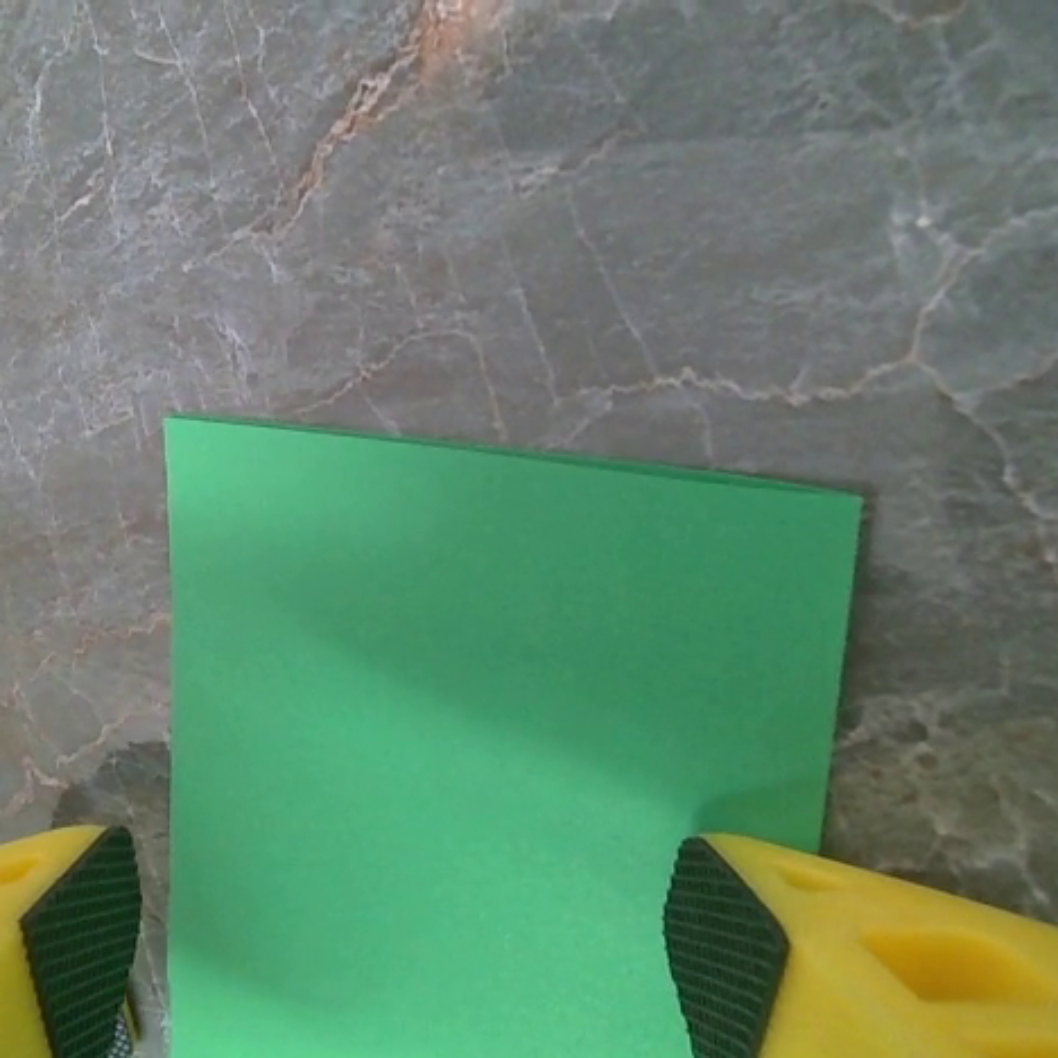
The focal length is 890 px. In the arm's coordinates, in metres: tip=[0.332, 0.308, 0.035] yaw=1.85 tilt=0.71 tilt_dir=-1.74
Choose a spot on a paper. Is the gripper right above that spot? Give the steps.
Paper: at (509, 724)
Spot straight below the gripper: (492, 809)
Error right in the picture ≈ 0.002 m
Error up in the picture ≈ 0.012 m
Picture right, in the arm's axes = (cos(yaw), sin(yaw)) = (cos(1.85), sin(1.85)) = (-0.276, 0.961)
Picture up, in the arm's axes = (-sin(yaw), cos(yaw)) = (-0.961, -0.276)
Move = error right × picture right + error up × picture up = 0.002 × (-0.276, 0.961) + 0.012 × (-0.961, -0.276) = (-0.012, -0.001) m
Target = tip + move = (0.332, 0.308) + (-0.012, -0.001) = (0.320, 0.307) m
Distance to move = √((-0.012)² + (-0.001)²) = 0.012 m
Lined up (within 0.02 m)? 0.012 < 0.02, so yes
